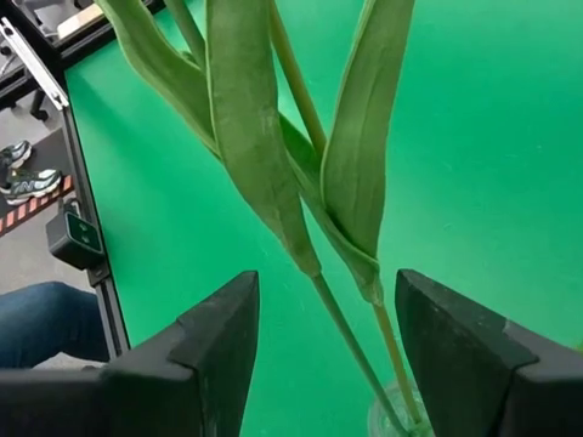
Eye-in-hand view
So how far is the point at (85, 83) from the point at (275, 402)? (Unit: cm) Answer in a sentence.
The vector from the point at (85, 83) to the point at (275, 402) has a length of 62.4 centimeters.
How far is the point at (85, 83) from me, looking through this camera? (Unit: cm) Answer in a sentence.
The point at (85, 83) sits 67.4 centimeters from the camera.
distance camera the point at (526, 41)
(Unit: cm) Answer in a sentence.
The point at (526, 41) sits 39.5 centimeters from the camera.
Give an estimate of the distance between the point at (83, 304) and the point at (576, 322). (Unit: cm) Answer in a sentence.
From the point at (83, 304) to the point at (576, 322) it is 96.8 centimeters.
Given the point at (576, 322) and the point at (289, 198), return the one closer to the camera. Answer in a sentence.
For the point at (576, 322) versus the point at (289, 198), closer to the camera is the point at (289, 198).
